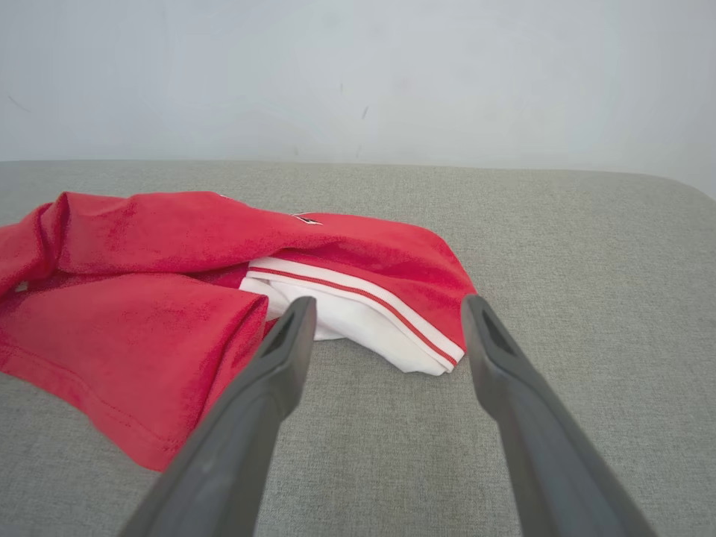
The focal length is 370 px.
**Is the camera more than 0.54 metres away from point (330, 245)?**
No.

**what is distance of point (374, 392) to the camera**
Approx. 0.225 metres.

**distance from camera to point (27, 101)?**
Approx. 0.612 metres.

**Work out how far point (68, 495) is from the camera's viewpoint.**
Approx. 0.206 metres.

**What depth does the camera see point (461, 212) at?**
Approx. 0.345 metres.

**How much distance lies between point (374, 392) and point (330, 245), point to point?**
Approx. 0.095 metres.

